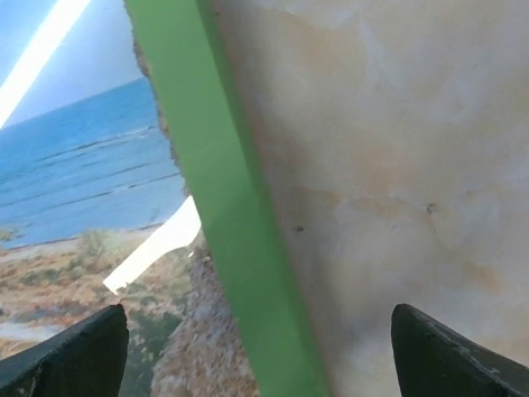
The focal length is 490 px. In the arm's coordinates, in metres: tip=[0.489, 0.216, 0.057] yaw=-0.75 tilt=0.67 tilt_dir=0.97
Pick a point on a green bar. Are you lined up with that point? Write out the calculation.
Green bar: at (167, 1)
Spot straight below the gripper: (263, 303)
Gap right in the image ≈ -0.029 m
Gap up in the image ≈ 0.093 m
Image right, in the arm's axes = (cos(yaw), sin(yaw)) = (cos(-0.75), sin(-0.75)) = (0.732, -0.682)
Image up, in the arm's axes = (-sin(yaw), cos(yaw)) = (0.682, 0.732)
Move = gap right × image right + gap up × image up = -0.029 × (0.732, -0.682) + 0.093 × (0.682, 0.732) = (0.042, 0.088) m
Target = tip + move = (0.489, 0.216) + (0.042, 0.088) = (0.531, 0.304) m
Distance to move = √(0.042² + 0.088²) = 0.098 m
Lined up (within 0.02 m)? 0.098 ≥ 0.02, so no
